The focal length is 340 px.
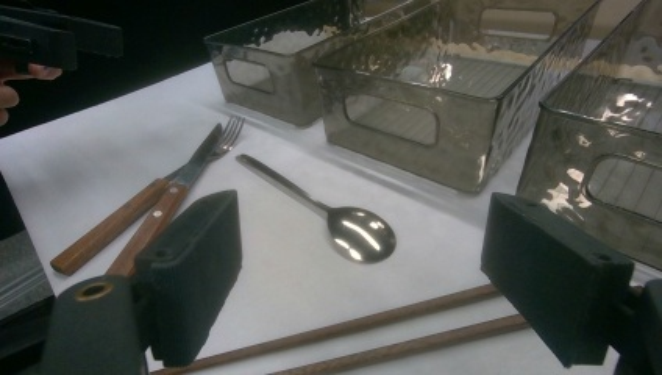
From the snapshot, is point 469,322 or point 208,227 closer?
point 208,227

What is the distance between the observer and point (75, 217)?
28.4 cm

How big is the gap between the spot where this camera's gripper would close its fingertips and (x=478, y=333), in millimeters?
110

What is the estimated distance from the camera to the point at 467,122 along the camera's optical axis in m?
0.214

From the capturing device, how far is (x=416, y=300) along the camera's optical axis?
0.190m

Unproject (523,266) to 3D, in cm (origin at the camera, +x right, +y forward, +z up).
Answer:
(4.6, 8.1, -1.9)

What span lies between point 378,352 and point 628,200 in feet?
0.492

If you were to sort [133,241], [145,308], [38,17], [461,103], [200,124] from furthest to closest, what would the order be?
[200,124]
[38,17]
[133,241]
[461,103]
[145,308]

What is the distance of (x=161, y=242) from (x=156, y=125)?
15.07 inches

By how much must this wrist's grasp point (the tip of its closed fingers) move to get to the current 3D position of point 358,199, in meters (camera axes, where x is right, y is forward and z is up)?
(0.013, 0.149, -0.003)

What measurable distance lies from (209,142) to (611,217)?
0.317 metres

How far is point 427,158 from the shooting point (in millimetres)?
252

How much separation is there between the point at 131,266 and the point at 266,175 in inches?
4.82

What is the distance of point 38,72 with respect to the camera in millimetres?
265

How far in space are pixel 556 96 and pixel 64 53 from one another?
30.9 centimetres

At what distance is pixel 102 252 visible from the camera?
24.8 centimetres

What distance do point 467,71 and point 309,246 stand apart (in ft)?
1.037

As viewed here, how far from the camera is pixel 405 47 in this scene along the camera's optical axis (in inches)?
14.88

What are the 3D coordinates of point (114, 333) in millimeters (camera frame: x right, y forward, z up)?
(-32, 51, -22)

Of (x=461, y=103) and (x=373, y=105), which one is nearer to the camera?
(x=461, y=103)

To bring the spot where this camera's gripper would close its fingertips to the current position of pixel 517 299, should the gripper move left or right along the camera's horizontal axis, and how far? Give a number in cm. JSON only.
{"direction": "right", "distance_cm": 3.8}

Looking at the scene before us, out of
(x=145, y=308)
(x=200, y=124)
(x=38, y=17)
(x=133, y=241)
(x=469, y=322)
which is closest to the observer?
(x=145, y=308)

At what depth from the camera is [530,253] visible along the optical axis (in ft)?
0.257

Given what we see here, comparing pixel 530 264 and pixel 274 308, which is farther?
pixel 274 308

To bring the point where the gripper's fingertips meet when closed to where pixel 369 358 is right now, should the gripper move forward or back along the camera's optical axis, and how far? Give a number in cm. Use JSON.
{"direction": "forward", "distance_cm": 5.4}

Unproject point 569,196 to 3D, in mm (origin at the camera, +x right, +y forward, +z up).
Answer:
(138, 195, -5)

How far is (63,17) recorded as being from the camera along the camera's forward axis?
27.1 centimetres
